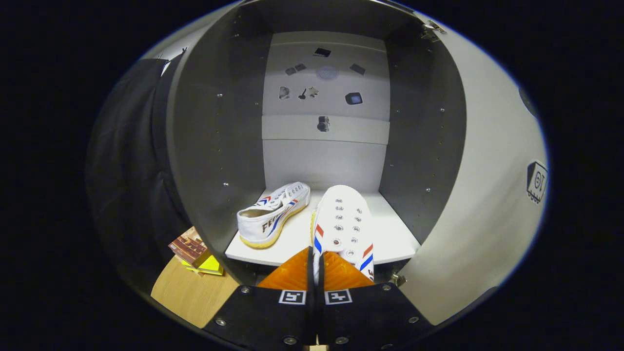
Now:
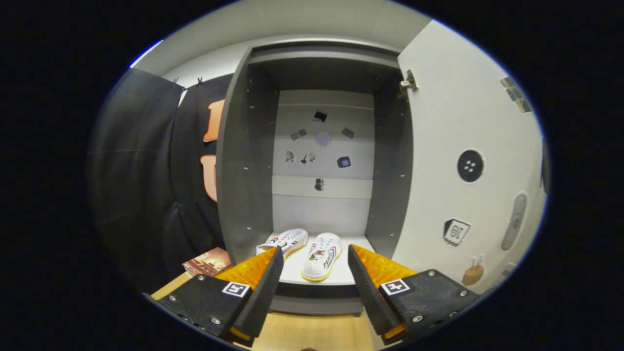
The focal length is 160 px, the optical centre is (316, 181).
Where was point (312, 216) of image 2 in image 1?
[314, 164]
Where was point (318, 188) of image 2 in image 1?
[321, 128]
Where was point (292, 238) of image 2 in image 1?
[289, 195]
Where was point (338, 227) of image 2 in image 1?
[348, 179]
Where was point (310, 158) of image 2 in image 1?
[311, 93]
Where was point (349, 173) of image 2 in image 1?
[361, 112]
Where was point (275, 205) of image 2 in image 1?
[266, 155]
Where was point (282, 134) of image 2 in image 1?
[274, 70]
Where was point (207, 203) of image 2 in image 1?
hidden
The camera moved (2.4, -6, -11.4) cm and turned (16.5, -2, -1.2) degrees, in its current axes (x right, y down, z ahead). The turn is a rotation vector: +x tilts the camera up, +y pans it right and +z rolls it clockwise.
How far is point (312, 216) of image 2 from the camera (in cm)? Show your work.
Same point in image 1: (314, 164)
Lens distortion: small
Corrected for the turn = (314, 164) rotated by (-16.5, 2, 1.2) degrees = (320, 210)
Shift in x = 320 - 312 = 8 px, too small to triangulate
Depth ≈ 55.0 cm
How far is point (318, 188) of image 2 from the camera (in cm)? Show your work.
Same point in image 1: (321, 128)
Lens distortion: too large to triangulate
Depth ≈ 53.8 cm
